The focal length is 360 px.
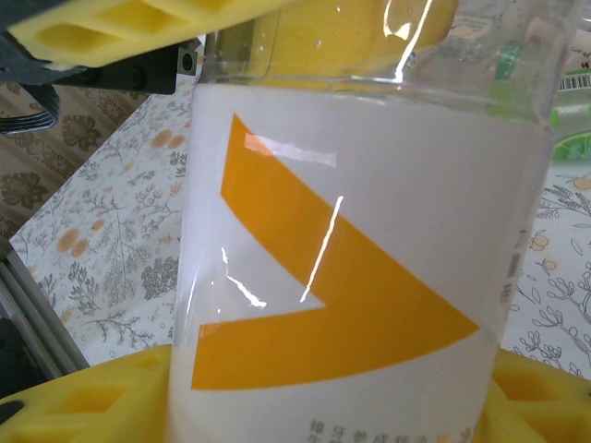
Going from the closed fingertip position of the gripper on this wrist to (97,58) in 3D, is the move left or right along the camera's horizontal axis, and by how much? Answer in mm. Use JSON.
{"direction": "left", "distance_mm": 35}

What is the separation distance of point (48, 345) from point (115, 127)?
0.446 meters

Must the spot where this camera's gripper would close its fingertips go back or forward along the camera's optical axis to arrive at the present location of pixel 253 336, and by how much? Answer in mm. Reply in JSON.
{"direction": "back", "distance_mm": 42}

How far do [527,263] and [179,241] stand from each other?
0.348 meters

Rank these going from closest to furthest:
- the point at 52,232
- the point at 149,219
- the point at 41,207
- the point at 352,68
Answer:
the point at 352,68, the point at 149,219, the point at 52,232, the point at 41,207

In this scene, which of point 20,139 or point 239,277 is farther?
point 20,139

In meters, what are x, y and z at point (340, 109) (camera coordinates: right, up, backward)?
(0.005, 0.014, -0.045)

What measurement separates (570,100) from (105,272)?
0.497 metres

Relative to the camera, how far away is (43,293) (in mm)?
471

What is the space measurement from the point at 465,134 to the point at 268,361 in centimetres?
4.0

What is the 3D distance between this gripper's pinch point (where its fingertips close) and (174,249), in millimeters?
356

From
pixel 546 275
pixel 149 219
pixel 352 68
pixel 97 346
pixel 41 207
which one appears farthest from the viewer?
pixel 41 207

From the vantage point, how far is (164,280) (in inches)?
15.69

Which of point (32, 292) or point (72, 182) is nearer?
point (32, 292)

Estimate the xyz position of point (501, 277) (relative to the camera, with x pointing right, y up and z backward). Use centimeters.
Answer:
(2.9, -0.8, -5.1)

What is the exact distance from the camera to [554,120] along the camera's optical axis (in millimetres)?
259

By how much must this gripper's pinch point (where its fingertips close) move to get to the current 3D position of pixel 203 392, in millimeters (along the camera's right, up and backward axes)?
(-16, 9, 37)

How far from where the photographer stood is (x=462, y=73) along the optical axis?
47 millimetres

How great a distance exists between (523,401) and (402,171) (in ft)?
0.153

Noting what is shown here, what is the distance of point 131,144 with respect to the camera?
59.7 centimetres

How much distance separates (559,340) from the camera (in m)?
0.230

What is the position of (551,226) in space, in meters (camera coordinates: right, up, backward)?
(0.191, -0.004, -0.269)

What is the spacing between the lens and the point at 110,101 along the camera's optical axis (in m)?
0.687

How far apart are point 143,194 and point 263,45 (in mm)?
500

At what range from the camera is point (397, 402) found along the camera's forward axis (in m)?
0.050

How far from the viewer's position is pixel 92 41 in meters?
0.055

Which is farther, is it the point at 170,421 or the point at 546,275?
the point at 546,275
